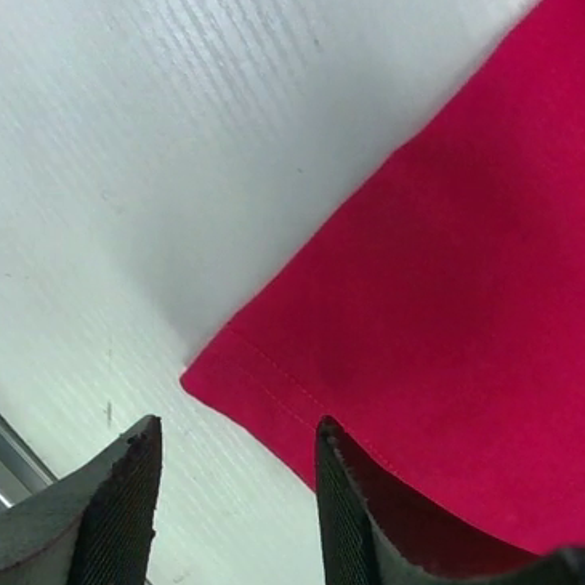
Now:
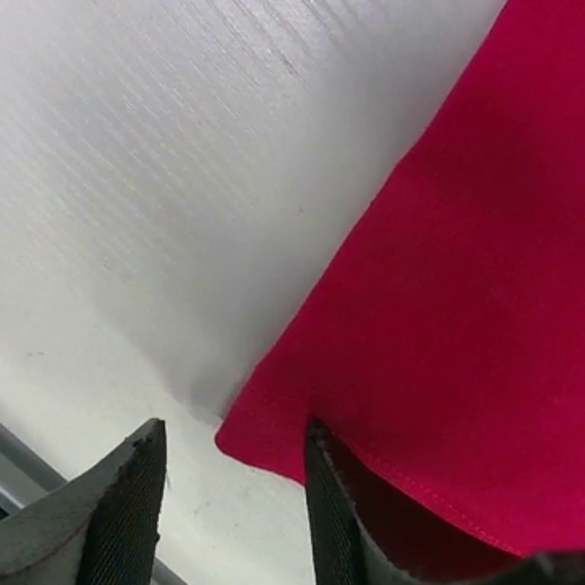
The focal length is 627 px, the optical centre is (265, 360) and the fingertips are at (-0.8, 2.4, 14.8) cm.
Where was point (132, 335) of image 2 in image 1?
[115, 267]
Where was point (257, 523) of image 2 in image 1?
[189, 464]
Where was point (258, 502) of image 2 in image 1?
[196, 443]
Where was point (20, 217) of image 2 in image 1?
[25, 137]
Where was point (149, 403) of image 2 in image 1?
[116, 336]
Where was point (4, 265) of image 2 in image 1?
out of view
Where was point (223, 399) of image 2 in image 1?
[195, 340]
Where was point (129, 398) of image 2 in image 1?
[94, 329]
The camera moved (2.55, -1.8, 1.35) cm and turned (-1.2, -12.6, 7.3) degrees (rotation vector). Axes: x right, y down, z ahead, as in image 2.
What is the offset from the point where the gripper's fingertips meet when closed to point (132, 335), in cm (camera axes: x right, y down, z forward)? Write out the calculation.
Same point in image 1: (115, 267)
Lens distortion: small
Without the rotation = (115, 267) rotated by (1.2, 12.6, -7.3) degrees = (244, 267)
Parallax in x = 244 - 132 = 112 px
Pixels from centre = 244 - 265 = -21 px
Depth = (focal length * move right - pixels from centre * move ahead) / parallax = (627 * 2.55 - (-21) * 1.35) / 112 = (1598.85 - (-28.35)) / 112 = 1627.2 / 112 = 14.5 cm
Right of the camera = (x - centre x) * depth / focal length = (132 - 265) * 14.5 / 627 = -3.1 cm
Down from the camera = (y - centre y) * depth / focal length = (335 - 360) * 14.5 / 627 = -0.6 cm
Offset = (right, down, depth) - fingertips = (-3.1, -0.6, 14.5) - (-0.8, 2.4, 14.8) = (-2.3, -3.0, -0.3) cm
Between the fingers? no
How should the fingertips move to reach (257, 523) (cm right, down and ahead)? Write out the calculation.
Same point in image 1: (189, 464)
Lens distortion: small
Without the rotation = (189, 464) rotated by (1.2, 12.6, -7.3) degrees = (340, 451)
Parallax in x = 340 - 257 = 83 px
Pixels from centre = 340 - 265 = 75 px
Depth = (focal length * move right - pixels from centre * move ahead) / parallax = (627 * 2.55 - 75 * 1.35) / 83 = (1598.85 - 101.25) / 83 = 1497.6 / 83 = 18.0 cm
Right of the camera = (x - centre x) * depth / focal length = (257 - 265) * 18.0 / 627 = -0.2 cm
Down from the camera = (y - centre y) * depth / focal length = (523 - 360) * 18.0 / 627 = 4.7 cm
Offset = (right, down, depth) - fingertips = (-0.2, 4.7, 18.0) - (-0.8, 2.4, 14.8) = (0.6, 2.3, 3.2) cm
Between the fingers? no
